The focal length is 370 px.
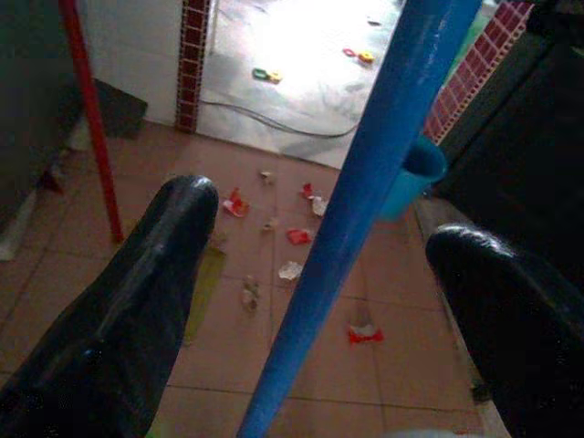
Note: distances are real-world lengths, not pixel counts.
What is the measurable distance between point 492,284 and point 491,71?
4.440 feet

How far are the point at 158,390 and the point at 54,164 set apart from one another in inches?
46.18

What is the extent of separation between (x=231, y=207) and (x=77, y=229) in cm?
41.9

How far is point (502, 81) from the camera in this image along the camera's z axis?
3.931 ft

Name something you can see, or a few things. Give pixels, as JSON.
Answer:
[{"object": "handle", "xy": [364, 183]}]

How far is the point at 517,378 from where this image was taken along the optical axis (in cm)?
6.9

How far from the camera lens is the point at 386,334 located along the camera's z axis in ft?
3.39

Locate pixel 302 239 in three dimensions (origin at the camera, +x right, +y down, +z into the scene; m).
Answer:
(0.024, 0.066, 1.149)

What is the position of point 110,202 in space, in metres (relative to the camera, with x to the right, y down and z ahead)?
(-0.385, -0.033, 0.772)

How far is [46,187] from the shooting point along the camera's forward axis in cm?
100.9

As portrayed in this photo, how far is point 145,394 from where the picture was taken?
66 millimetres

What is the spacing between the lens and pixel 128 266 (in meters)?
0.07

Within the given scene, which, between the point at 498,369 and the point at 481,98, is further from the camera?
the point at 481,98

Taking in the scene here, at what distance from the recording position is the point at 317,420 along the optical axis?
84.7 centimetres

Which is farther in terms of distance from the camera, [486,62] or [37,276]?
[486,62]

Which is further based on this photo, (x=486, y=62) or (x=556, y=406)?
(x=486, y=62)

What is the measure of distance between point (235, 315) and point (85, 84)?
2.002 feet

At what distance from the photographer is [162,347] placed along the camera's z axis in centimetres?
7.1
